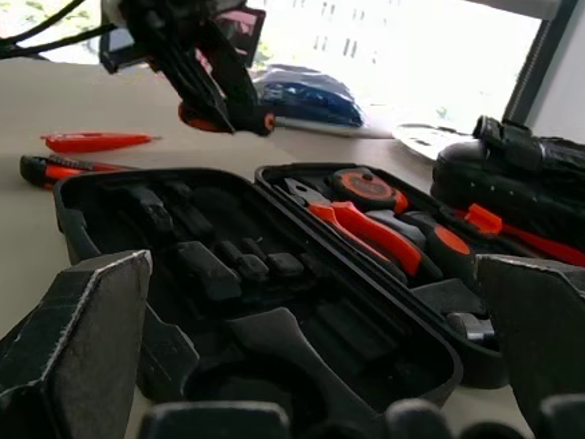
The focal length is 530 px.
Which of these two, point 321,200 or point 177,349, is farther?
point 321,200

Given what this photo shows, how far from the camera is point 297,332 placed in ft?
0.775

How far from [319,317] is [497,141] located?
0.295 m

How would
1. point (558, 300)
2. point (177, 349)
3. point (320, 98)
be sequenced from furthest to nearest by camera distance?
1. point (320, 98)
2. point (177, 349)
3. point (558, 300)

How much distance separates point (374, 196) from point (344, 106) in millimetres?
303

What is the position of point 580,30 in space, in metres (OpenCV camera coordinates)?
(0.384, -0.253, 0.730)

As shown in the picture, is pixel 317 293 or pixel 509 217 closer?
pixel 317 293

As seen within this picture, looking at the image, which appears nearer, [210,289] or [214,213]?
[210,289]

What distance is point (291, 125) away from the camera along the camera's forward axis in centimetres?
67.3

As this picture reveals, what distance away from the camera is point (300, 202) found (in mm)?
370

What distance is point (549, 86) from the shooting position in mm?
757

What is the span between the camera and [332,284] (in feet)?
0.973

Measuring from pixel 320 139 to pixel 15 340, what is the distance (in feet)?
1.989

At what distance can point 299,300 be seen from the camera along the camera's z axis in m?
0.285

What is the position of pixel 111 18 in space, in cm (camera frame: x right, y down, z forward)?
(-12.0, -13.3, 35.4)

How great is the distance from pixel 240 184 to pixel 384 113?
0.475 meters

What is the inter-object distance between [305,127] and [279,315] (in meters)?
0.465

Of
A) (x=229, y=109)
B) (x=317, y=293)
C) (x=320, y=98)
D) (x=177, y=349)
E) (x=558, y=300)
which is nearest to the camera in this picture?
(x=558, y=300)

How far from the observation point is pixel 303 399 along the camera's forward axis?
0.698ft

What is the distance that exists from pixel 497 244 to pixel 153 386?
0.295 m

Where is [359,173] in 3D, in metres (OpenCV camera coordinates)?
(0.056, -0.039, 0.455)

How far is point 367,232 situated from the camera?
349 mm

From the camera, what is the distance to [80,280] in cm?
7.5
